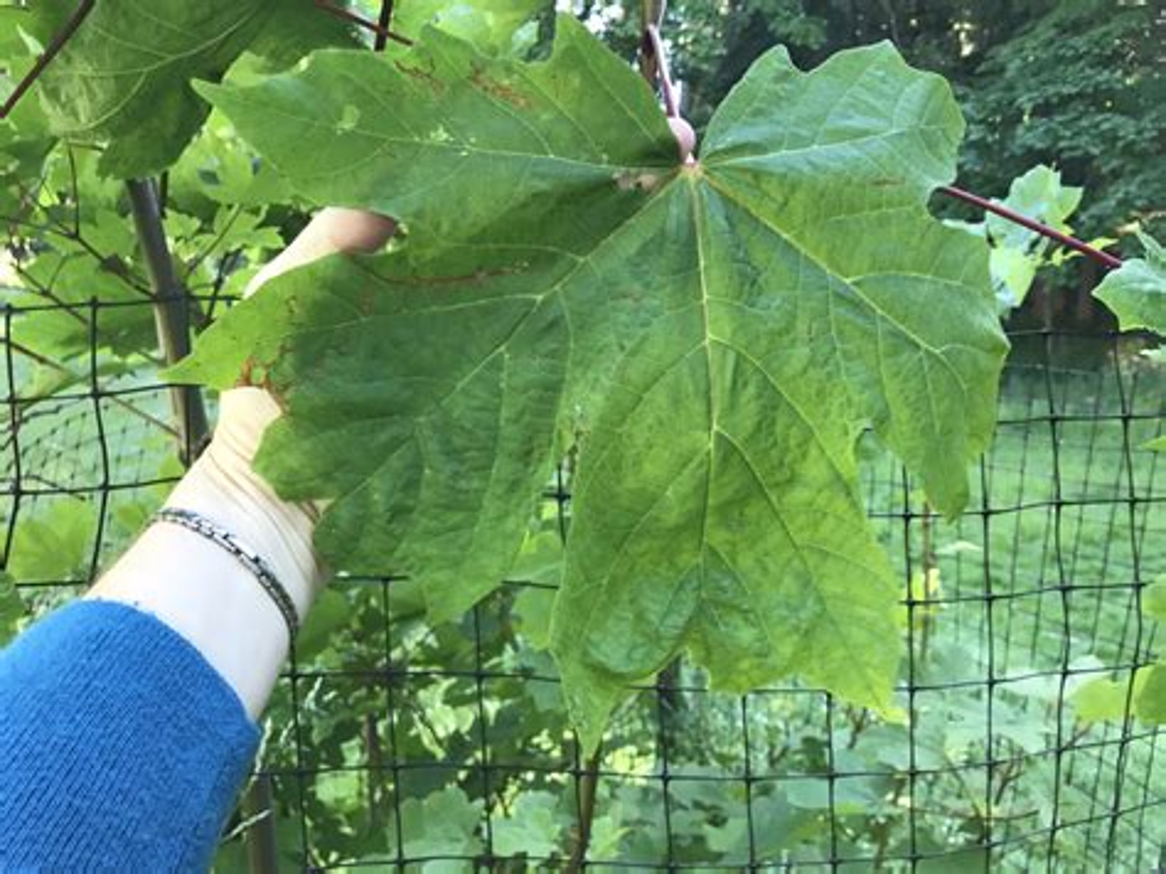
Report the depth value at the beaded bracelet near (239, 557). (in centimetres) 64.2 centimetres
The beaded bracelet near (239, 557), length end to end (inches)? 2.4 inches
